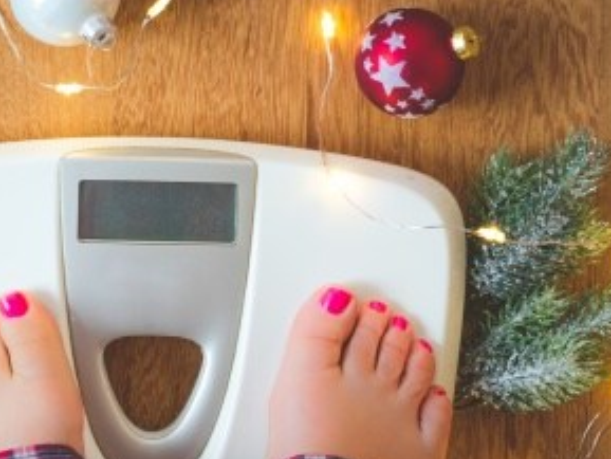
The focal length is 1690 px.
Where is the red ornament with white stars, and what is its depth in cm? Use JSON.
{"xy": [413, 62], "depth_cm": 85.4}
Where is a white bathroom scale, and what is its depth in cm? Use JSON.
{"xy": [134, 282], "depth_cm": 87.0}
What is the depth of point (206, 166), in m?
0.865
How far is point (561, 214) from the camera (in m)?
0.875
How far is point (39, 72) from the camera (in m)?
0.929
